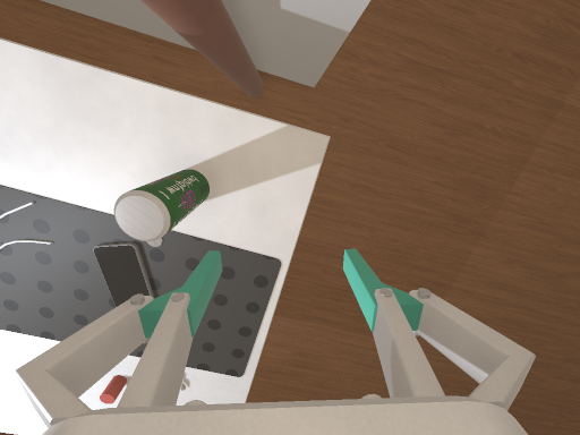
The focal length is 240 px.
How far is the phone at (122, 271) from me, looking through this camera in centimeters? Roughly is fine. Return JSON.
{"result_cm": 39}
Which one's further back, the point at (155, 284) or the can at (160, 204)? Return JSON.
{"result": "point at (155, 284)"}
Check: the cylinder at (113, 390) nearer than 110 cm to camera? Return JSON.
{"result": true}
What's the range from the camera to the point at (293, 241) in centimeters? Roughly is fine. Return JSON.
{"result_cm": 38}
